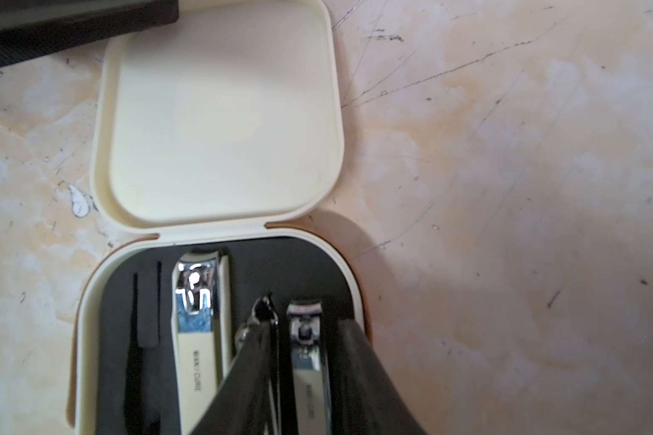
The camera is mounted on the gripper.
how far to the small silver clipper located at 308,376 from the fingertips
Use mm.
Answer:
12 millimetres
